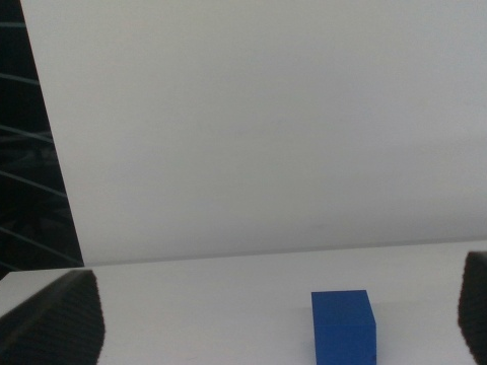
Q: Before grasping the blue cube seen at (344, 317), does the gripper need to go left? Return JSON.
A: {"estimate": false}
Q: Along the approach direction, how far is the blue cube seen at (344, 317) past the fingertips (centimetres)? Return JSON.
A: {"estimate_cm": 20.8}
